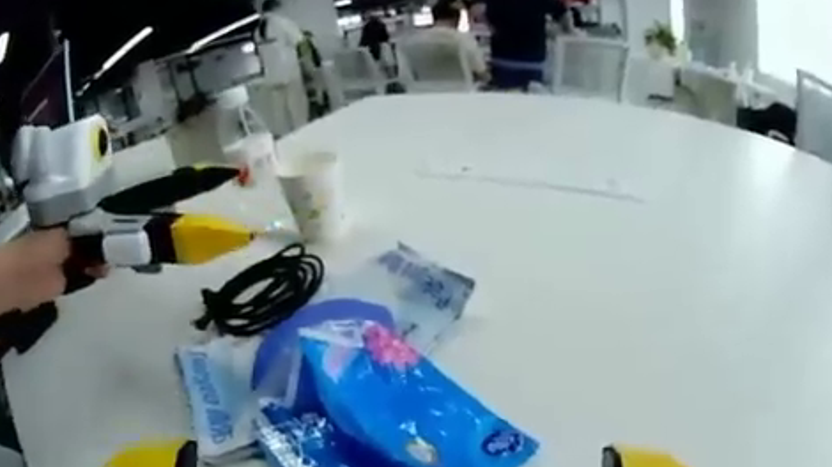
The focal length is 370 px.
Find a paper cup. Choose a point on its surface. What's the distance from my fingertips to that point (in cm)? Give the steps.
Where the fingertips would meet: at (421, 434), depth ≈ 12.8 cm
Paper cup: at (308, 179), depth ≈ 34.2 cm
Ahead = object depth - fingertip depth = 34.2 - 12.8 = 21.4 cm
Right of the fingertips ≈ -8.9 cm
Down from the fingertips ≈ -15.3 cm
Straight-line distance = sqrt(ahead^2 + right^2 + down^2) = sqrt(21.4^2 + (-8.9)^2 + (-15.3)^2) = 27.8 cm
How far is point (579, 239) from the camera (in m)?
0.321
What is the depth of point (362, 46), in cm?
253.6
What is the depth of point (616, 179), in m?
0.408
